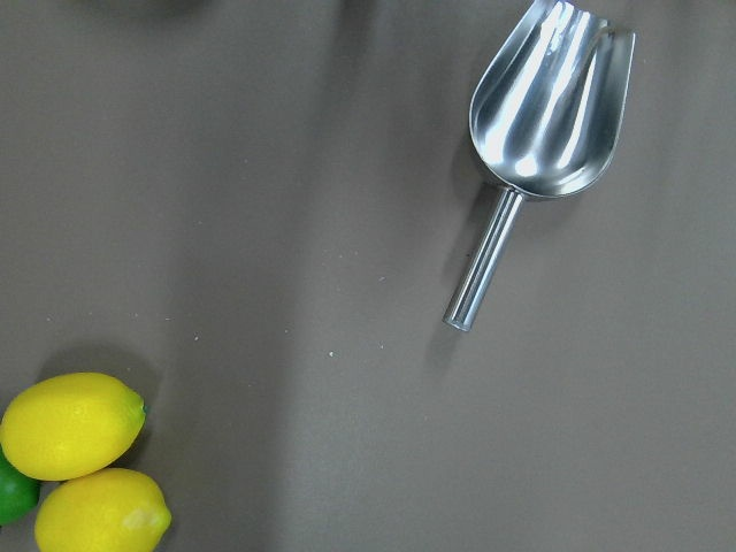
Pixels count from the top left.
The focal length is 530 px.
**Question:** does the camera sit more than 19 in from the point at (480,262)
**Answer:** No

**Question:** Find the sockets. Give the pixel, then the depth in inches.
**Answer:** Not in this picture

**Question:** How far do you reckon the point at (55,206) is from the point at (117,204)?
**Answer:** 1.7 in

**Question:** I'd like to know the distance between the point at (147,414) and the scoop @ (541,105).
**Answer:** 13.7 in

